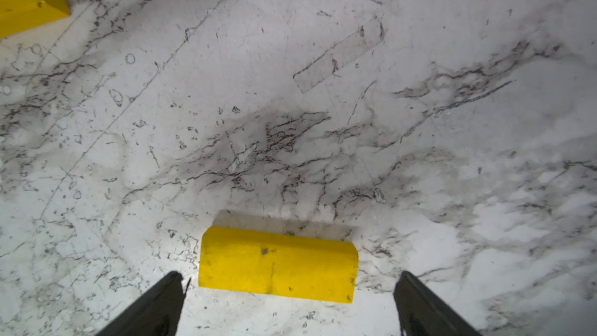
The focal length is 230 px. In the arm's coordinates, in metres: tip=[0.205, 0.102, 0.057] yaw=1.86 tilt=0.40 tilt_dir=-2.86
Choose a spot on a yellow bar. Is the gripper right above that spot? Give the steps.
Yellow bar: pixel (255, 262)
Spot straight below the gripper: (293, 250)
Offset right in the image ≈ -0.022 m
Offset up in the image ≈ -0.006 m
Image right, in the arm's axes = (cos(yaw), sin(yaw)) = (cos(1.86), sin(1.86)) = (-0.285, 0.958)
Image up, in the arm's axes = (-sin(yaw), cos(yaw)) = (-0.958, -0.285)
Move = offset right · image right + offset up · image up = -0.022 · (-0.285, 0.958) + (-0.006) · (-0.958, -0.285) = (0.012, -0.019) m
Goal = tip + move = (0.205, 0.102) + (0.012, -0.019) = (0.217, 0.083) m
Length of the move = √(0.012² + (-0.019)²) = 0.022 m
Lined up (within 0.02 m)? 0.022 ≥ 0.02, so no
